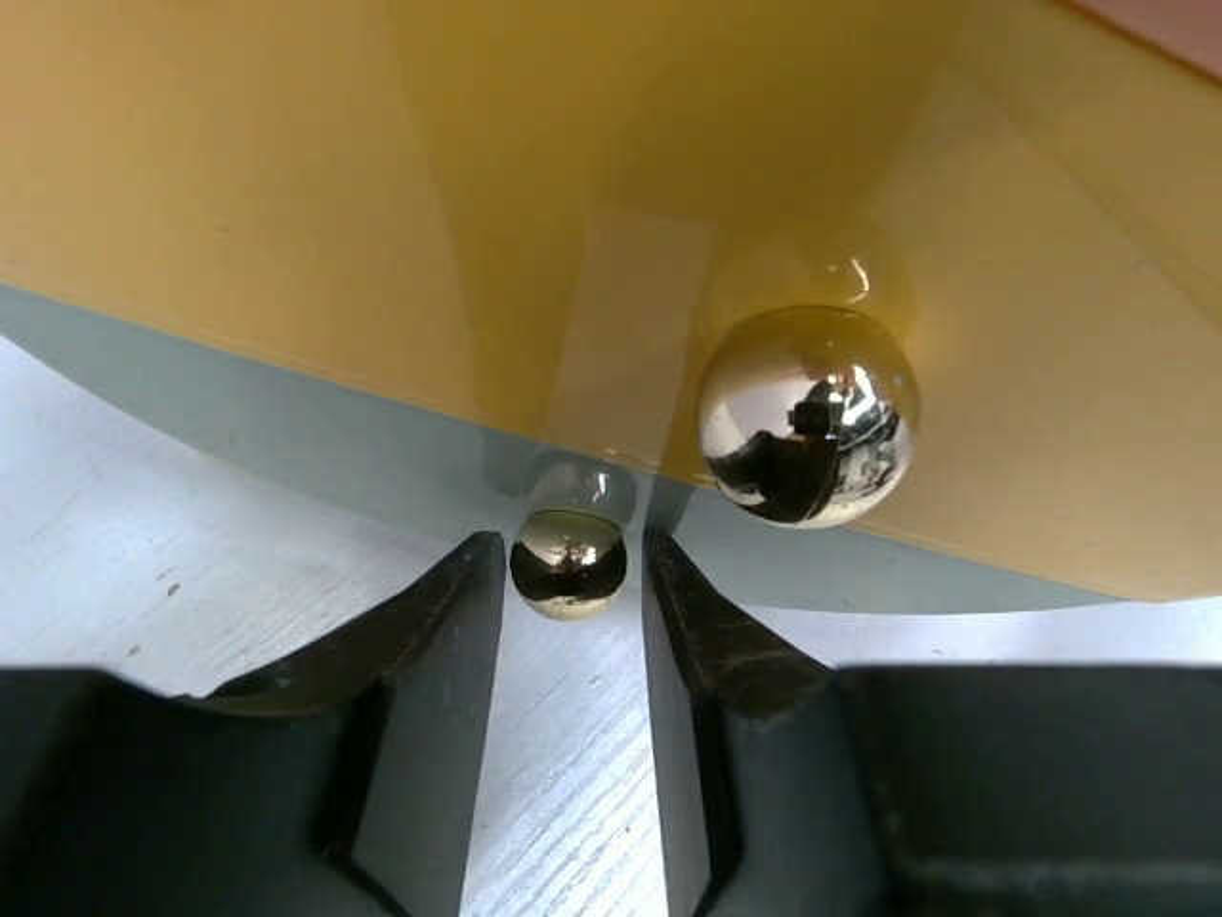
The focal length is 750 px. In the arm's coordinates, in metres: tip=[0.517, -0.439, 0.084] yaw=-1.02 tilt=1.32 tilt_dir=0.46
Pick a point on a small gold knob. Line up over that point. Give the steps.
Small gold knob: pixel (568, 562)
Where the gripper would land: (569, 550)
Offset right in the picture ≈ -0.003 m
Offset up in the picture ≈ -0.006 m
Picture right, in the arm's axes = (cos(yaw), sin(yaw)) = (cos(-1.02), sin(-1.02)) = (0.523, -0.852)
Picture up, in the arm's axes = (-sin(yaw), cos(yaw)) = (0.852, 0.523)
Move = offset right × picture right + offset up × picture up = -0.003 × (0.523, -0.852) + (-0.006) × (0.852, 0.523) = (-0.007, -0.001) m
New position = tip + move = (0.517, -0.439) + (-0.007, -0.001) = (0.510, -0.440) m
Length of the move = √((-0.007)² + (-0.001)²) = 0.007 m
Lined up to begin with (within 0.02 m)? 0.007 < 0.02, so yes
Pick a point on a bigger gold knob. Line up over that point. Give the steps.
Bigger gold knob: pixel (806, 413)
Where the gripper would land: (569, 550)
Offset right in the picture ≈ 0.000 m
Offset up in the picture ≈ -0.011 m (measured in the arm's xy plane; from this camera angle, the point appears above the landing spot)
Picture right, in the arm's axes = (cos(yaw), sin(yaw)) = (cos(-1.02), sin(-1.02)) = (0.523, -0.852)
Picture up, in the arm's axes = (-sin(yaw), cos(yaw)) = (0.852, 0.523)
Move = offset right × picture right + offset up × picture up = 0.000 × (0.523, -0.852) + (-0.011) × (0.852, 0.523) = (-0.009, -0.006) m
New position = tip + move = (0.517, -0.439) + (-0.009, -0.006) = (0.508, -0.445) m
Length of the move = √((-0.009)² + (-0.006)²) = 0.011 m
Lined up to begin with (within 0.02 m)? 0.011 < 0.02, so yes
